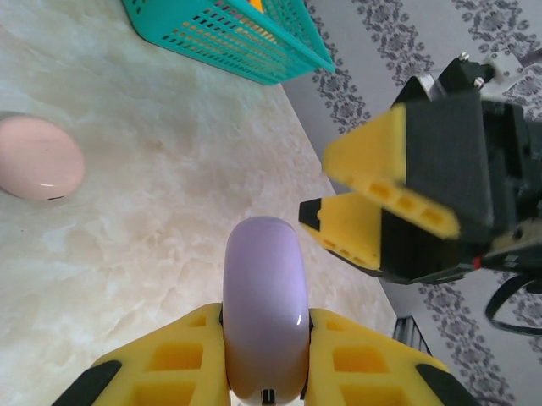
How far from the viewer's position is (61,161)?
0.617 ft

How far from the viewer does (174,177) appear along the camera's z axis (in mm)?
288

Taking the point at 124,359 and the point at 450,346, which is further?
the point at 450,346

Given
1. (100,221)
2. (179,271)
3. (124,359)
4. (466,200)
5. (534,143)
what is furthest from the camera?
(179,271)

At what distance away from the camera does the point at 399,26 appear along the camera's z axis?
1.948 ft

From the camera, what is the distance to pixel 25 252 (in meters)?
0.173

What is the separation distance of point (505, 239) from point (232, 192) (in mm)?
247

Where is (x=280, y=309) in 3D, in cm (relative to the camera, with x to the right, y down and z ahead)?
(0.3, 2.2, 7.1)

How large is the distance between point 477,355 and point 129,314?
0.681 m

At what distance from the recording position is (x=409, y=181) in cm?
12.6

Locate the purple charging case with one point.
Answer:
[264,279]

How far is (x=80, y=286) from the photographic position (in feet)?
0.614

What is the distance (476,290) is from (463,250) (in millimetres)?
541

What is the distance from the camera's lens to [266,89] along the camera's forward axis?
55.5 centimetres

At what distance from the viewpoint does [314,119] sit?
2.273 ft

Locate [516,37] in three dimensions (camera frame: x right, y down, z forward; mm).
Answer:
(397, -267, 522)

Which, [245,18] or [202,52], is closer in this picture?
[245,18]

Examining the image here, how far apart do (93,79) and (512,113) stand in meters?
0.276
